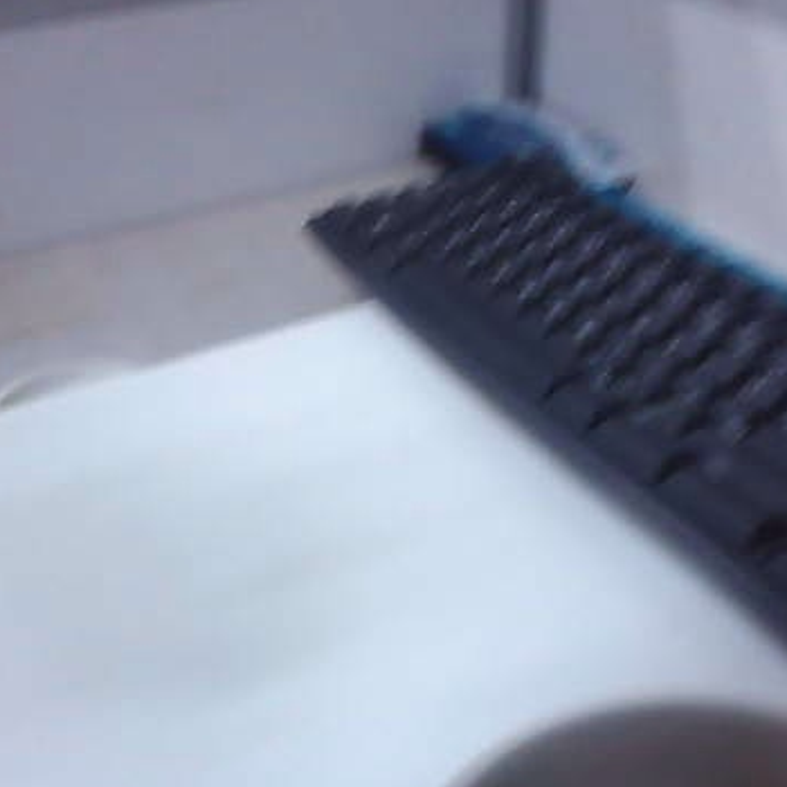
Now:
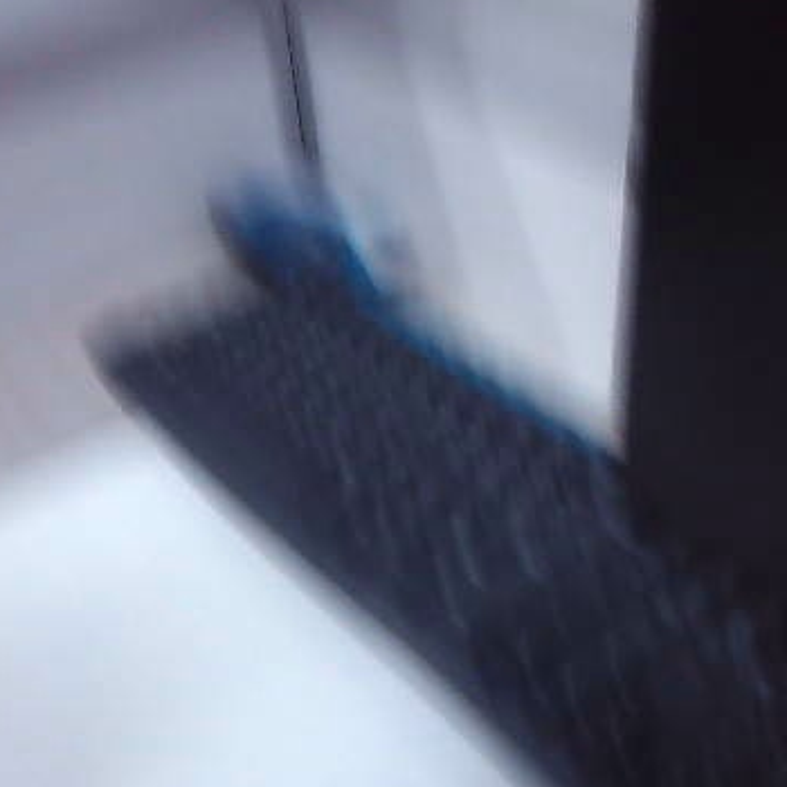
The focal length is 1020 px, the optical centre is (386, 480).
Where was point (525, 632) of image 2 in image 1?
out of view
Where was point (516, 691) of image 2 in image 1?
[785, 556]
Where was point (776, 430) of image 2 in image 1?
out of view
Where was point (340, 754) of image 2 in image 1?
[566, 610]
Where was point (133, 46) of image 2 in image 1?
out of view
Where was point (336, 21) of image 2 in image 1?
out of view
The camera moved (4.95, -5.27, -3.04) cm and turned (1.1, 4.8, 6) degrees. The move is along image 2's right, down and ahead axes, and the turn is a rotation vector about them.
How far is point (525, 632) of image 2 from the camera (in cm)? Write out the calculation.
Same point in image 1: out of view, so can't triangulate
Depth by eye ~ 35.6 cm
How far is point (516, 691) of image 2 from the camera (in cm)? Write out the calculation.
Same point in image 1: (785, 556)
Lens distortion: small
With the camera's turn undone = (785, 556) rotated by (-1.1, -4.8, -6) degrees = (696, 537)
Shift in x = 696 - 516 = 180 px
Pixels from centre = 696 - 386 = 310 px
Depth = (focal length * move right - pixels from centre * move ahead) / shift = (1020 * 4.95 - 310 * (-3.04)) / 180 = (5049 - (-942.4)) / 180 = 5991.4 / 180 = 33.3 cm
